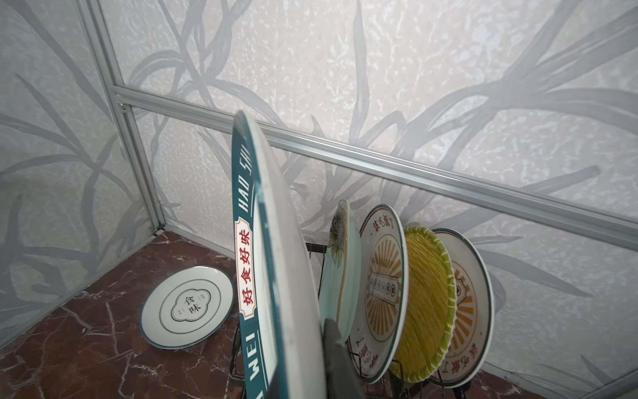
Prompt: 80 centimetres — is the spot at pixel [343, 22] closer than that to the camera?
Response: yes

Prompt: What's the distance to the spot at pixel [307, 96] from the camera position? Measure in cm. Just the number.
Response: 41.4

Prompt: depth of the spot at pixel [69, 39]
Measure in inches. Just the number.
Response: 18.4

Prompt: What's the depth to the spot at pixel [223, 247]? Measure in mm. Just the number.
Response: 723

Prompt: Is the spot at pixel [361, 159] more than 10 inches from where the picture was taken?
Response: yes

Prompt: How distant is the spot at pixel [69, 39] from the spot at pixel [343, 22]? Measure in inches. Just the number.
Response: 22.6

